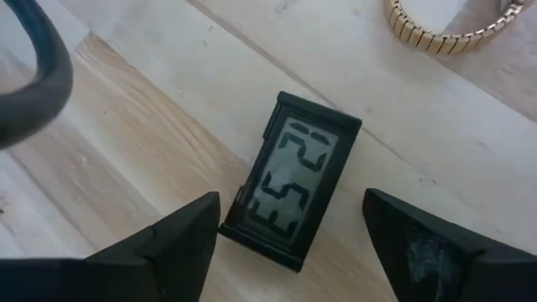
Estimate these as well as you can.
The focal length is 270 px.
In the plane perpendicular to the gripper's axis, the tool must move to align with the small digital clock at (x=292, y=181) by 0.1 centimeters to the left and 0.8 centimeters up.
